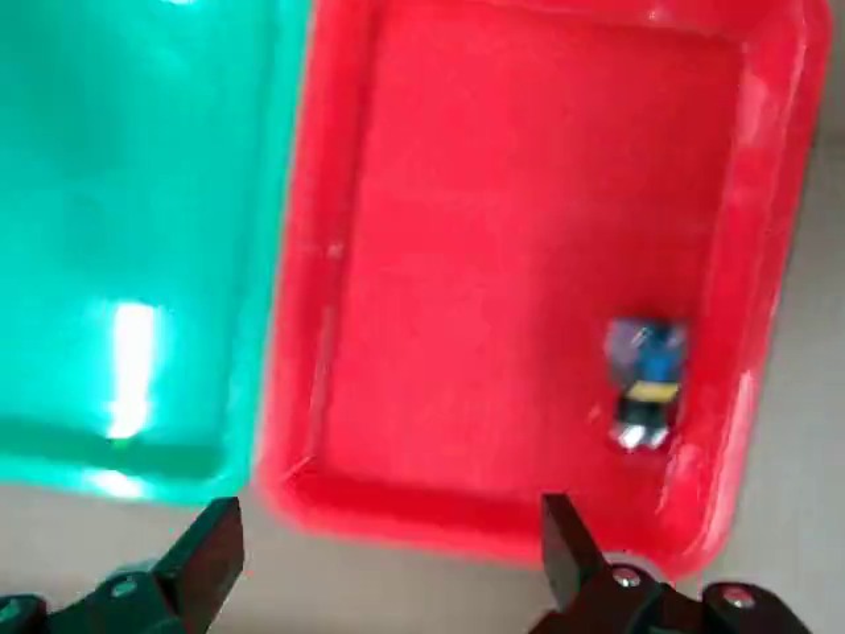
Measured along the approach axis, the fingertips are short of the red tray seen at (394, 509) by 0.126 meters.
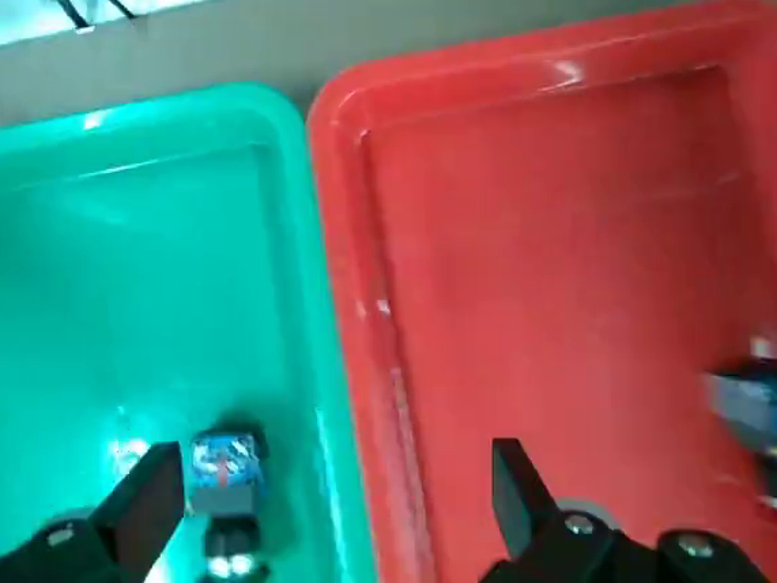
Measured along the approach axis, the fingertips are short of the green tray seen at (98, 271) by 0.155 meters.
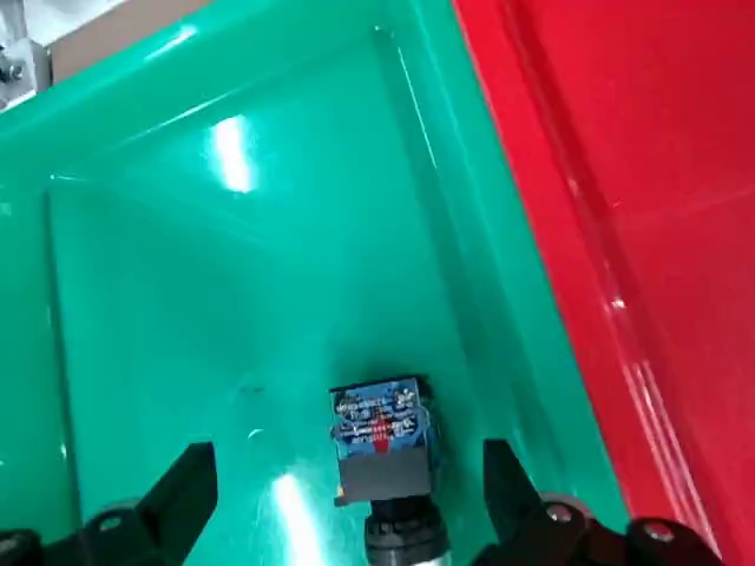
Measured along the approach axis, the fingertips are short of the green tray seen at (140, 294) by 0.079 meters.
